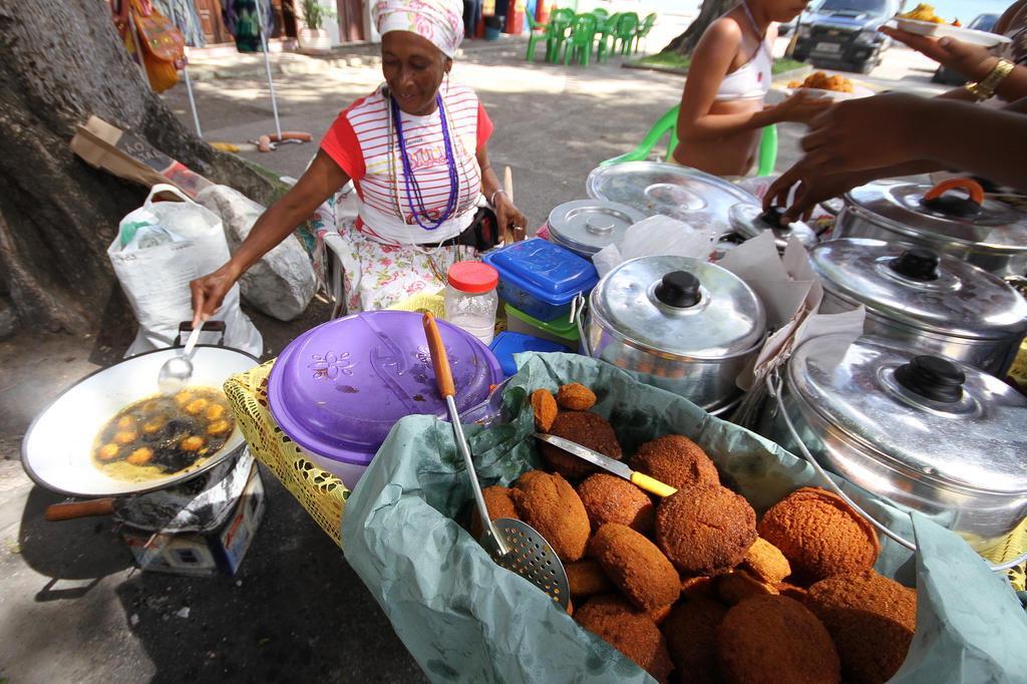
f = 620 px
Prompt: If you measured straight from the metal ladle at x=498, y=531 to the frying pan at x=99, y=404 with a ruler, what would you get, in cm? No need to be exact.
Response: 105 centimetres

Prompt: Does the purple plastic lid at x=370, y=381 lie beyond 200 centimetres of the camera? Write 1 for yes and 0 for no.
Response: 0

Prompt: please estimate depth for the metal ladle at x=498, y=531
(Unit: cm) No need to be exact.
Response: 71 centimetres

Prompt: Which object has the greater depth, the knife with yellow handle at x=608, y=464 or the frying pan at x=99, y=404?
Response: The frying pan

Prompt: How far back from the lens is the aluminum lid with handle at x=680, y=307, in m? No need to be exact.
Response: 0.85 metres

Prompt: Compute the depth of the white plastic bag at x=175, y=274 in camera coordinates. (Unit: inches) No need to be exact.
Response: 67 inches

